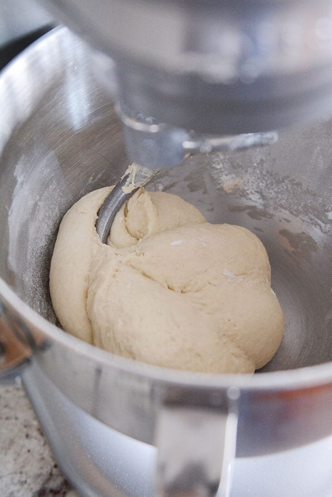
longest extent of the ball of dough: 0.160m
